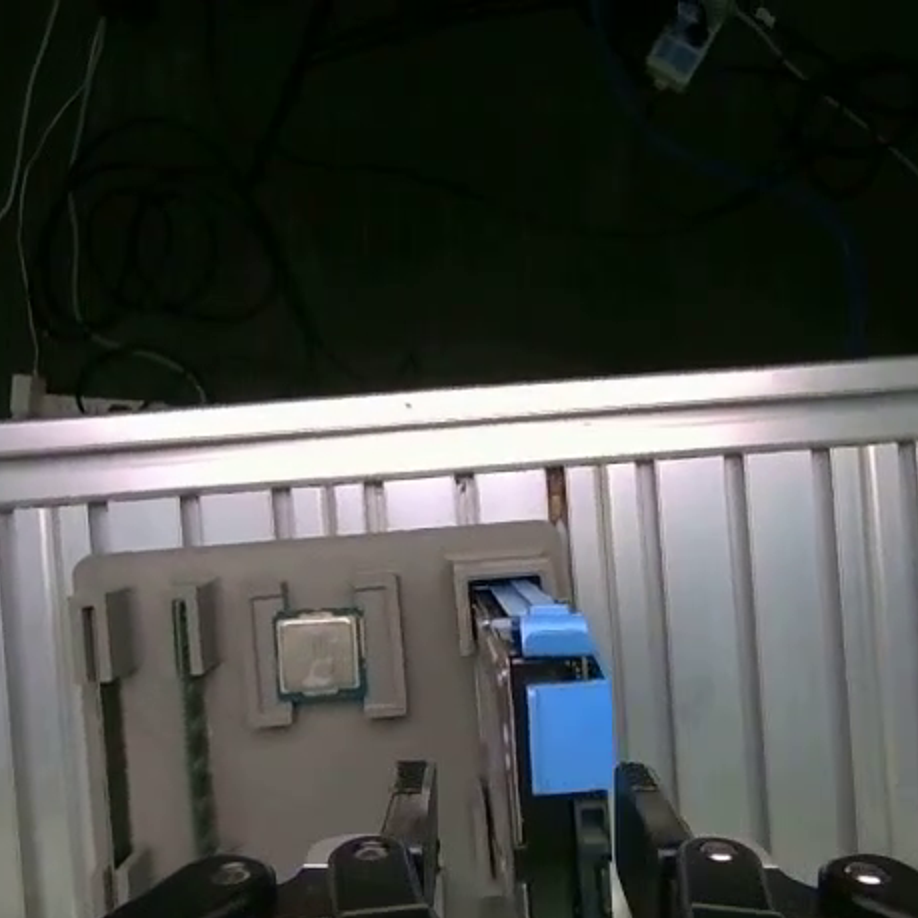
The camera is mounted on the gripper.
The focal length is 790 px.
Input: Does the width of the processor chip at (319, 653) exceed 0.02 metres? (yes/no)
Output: Yes.
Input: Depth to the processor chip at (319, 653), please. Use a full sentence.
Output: Along the camera's viewing axis, the processor chip at (319, 653) is 0.323 metres out.
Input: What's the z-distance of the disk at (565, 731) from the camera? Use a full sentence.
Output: In this image, the depth of the disk at (565, 731) is roughly 0.187 metres.
